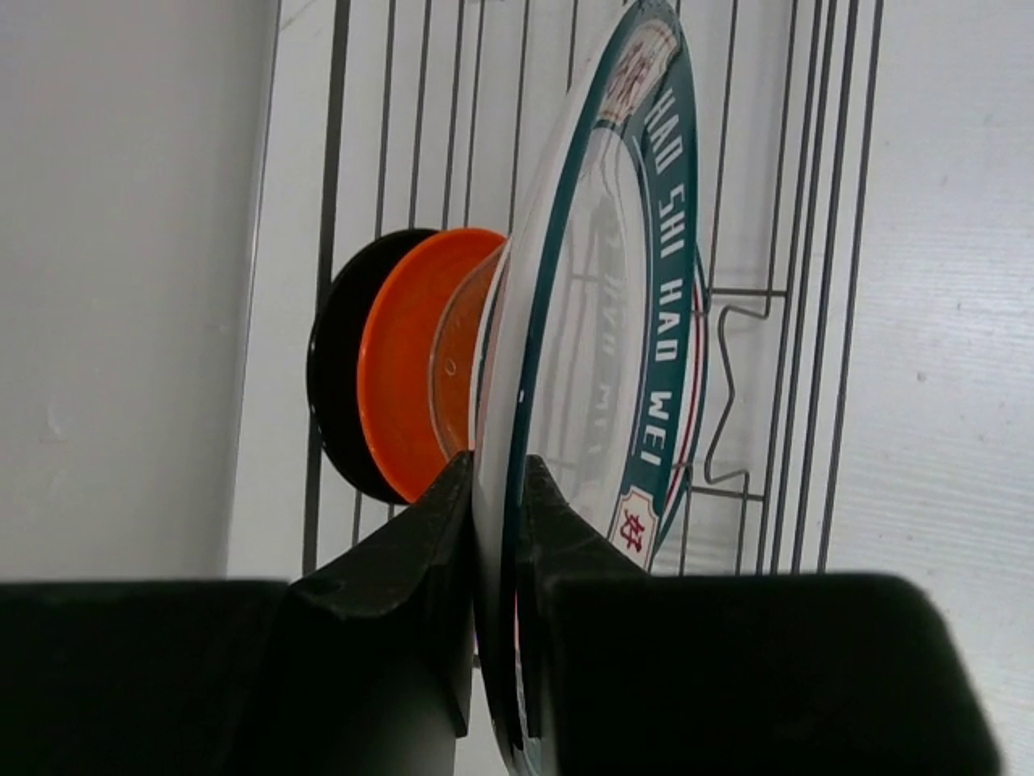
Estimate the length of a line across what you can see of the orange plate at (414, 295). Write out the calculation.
Physical size ≈ 12.1 cm
Edge pixels: (383, 476), (447, 232)
Size in the image = √((447 - 383)² + (476 - 232)²) = 252 px
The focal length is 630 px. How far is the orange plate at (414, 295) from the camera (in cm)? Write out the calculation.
Depth = focal length · physical size / size in the image = 630 · 12.1 / 252 = 30.2 cm
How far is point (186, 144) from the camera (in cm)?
46.3
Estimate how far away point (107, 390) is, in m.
0.434
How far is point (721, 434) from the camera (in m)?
0.362
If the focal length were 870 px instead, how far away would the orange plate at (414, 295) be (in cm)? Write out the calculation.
Depth = focal length · physical size / size in the image = 870 · 12.1 / 252 = 41.8 cm
